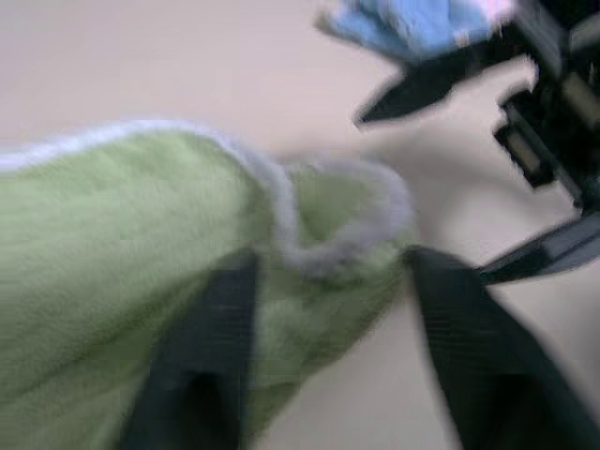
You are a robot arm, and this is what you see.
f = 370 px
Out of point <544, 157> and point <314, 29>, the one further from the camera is point <314, 29>.
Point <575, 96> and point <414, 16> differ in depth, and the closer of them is point <575, 96>.
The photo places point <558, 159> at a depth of 15.4 centimeters.
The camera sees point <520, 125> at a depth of 16.3 centimeters.
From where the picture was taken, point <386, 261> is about 10.0 centimeters away.
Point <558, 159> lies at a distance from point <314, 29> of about 30.2 centimeters.
